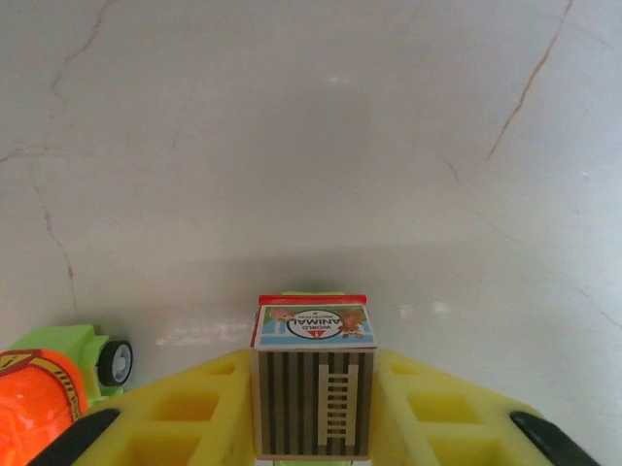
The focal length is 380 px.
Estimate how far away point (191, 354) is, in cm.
11.8
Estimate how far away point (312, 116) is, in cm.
9.9
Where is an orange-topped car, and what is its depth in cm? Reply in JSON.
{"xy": [44, 383], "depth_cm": 8.5}
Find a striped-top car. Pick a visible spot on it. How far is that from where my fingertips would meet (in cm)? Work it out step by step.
Where the fingertips would meet: pixel (314, 369), depth ≈ 9.4 cm
Striped-top car: pixel (313, 413), depth ≈ 8.0 cm
Ahead = object depth - fingertip depth = 8.0 - 9.4 = -1.4 cm
Right of the fingertips ≈ 0.0 cm
Down from the fingertips ≈ 0.4 cm
Straight-line distance = sqrt(ahead^2 + right^2 + down^2) = sqrt((-1.4)^2 + 0.0^2 + 0.4^2) = 1.5 cm
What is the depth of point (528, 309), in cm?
11.3
